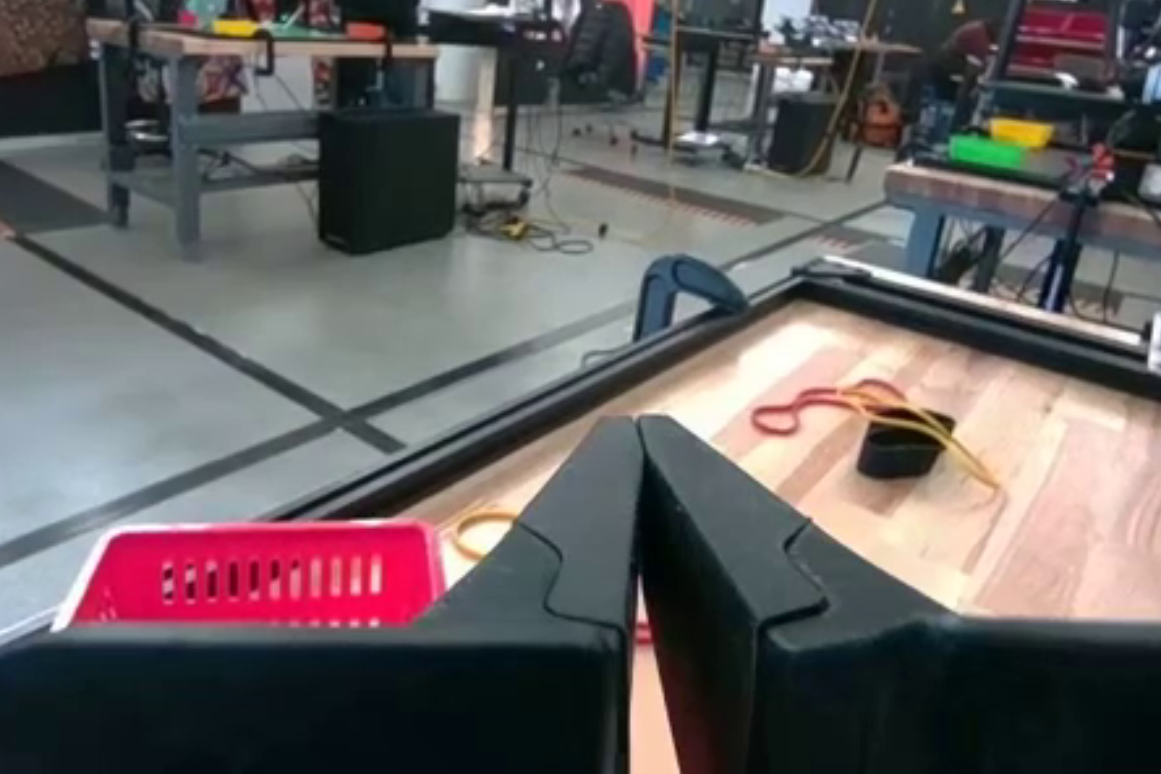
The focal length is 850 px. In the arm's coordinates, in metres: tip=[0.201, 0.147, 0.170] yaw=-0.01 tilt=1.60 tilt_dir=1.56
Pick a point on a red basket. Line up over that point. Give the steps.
Red basket: at (288, 573)
Spot straight below the gripper: below the picture
Gap right in the picture ≈ -0.097 m
Gap up in the picture ≈ 0.152 m
Picture right, in the arm's axes = (cos(yaw), sin(yaw)) = (cos(-0.01), sin(-0.01)) = (1.000, -0.010)
Picture up, in the arm's axes = (-sin(yaw), cos(yaw)) = (0.010, 1.000)
Move = gap right * picture right + gap up * picture up = -0.097 * (1.000, -0.010) + 0.152 * (0.010, 1.000) = (-0.095, 0.153) m
Target = tip + move = (0.201, 0.147) + (-0.095, 0.153) = (0.106, 0.300) m
Distance to move = sqrt((-0.095)^2 + 0.153^2) = 0.180 m
Lined up already (within 0.02 m)? 0.180 >= 0.02, so no
